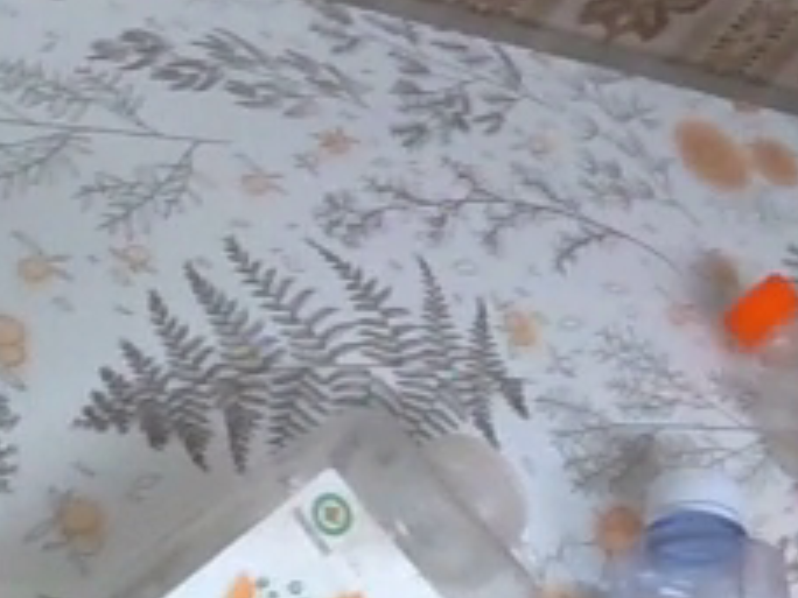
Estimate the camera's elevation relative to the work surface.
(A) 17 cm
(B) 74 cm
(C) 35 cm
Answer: C
